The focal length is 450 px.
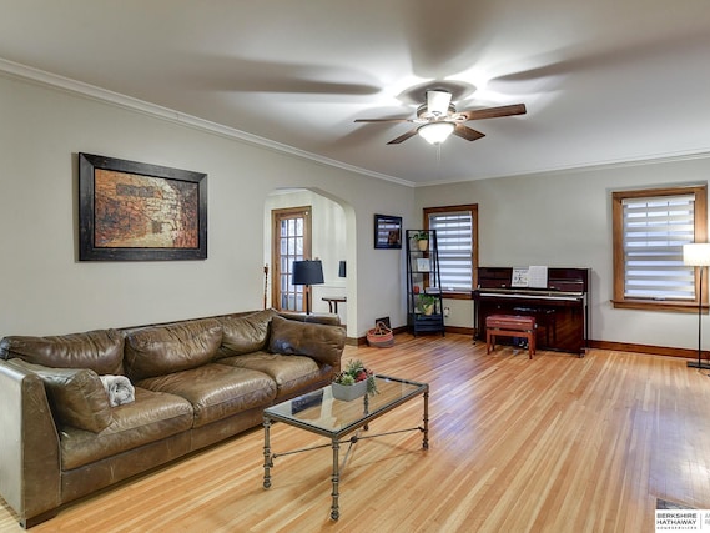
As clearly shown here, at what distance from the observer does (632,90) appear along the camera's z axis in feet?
11.2

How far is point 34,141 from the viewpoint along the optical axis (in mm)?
3008

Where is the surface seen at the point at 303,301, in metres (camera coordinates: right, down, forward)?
(-0.95, 0.65, 8.22)

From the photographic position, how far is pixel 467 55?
281cm

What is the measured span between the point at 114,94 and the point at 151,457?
264 centimetres

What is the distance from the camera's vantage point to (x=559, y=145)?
5.11 metres

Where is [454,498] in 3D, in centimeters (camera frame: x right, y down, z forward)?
(54, 125, 241)

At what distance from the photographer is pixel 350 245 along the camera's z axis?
21.1ft

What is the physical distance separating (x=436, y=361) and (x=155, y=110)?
405 cm

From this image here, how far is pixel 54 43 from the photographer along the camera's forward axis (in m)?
2.59

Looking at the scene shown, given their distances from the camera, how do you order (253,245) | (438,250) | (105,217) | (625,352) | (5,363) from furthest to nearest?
(438,250) → (625,352) → (253,245) → (105,217) → (5,363)

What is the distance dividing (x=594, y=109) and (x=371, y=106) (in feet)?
6.26

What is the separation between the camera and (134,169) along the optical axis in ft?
11.6

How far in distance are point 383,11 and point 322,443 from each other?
2.68 metres

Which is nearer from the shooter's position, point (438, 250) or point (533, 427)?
point (533, 427)

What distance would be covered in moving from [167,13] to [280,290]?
6.66 m

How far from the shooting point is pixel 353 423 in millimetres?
2389

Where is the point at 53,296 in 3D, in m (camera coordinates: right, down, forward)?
(-2.13, 0.21, 3.10)

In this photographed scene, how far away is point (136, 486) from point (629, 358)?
558 cm

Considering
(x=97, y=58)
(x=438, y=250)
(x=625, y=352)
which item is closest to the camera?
(x=97, y=58)

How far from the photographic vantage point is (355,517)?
7.29 feet

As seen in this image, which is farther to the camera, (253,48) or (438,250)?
(438,250)
